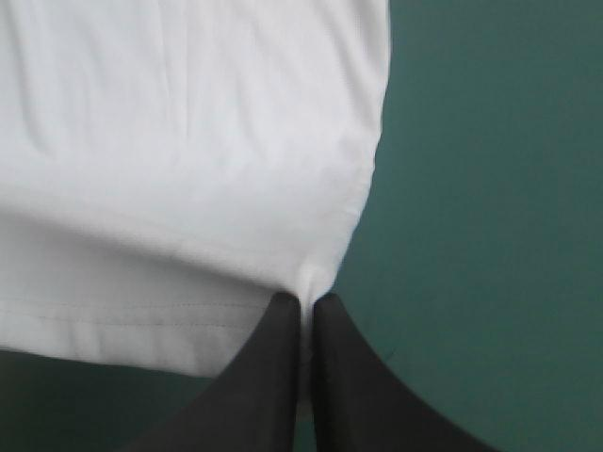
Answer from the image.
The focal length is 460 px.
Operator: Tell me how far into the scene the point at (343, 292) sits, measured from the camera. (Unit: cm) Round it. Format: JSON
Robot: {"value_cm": 31}
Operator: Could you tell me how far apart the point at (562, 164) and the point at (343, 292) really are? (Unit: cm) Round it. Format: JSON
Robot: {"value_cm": 18}
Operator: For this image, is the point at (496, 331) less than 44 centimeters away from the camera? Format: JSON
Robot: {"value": true}
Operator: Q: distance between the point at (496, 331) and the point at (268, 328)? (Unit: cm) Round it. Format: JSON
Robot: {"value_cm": 26}
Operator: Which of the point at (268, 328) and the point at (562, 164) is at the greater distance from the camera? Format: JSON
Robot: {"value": "point at (562, 164)"}
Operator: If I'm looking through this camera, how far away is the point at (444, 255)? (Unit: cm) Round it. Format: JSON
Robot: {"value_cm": 32}
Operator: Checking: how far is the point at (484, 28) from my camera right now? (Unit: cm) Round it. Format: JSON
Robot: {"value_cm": 34}
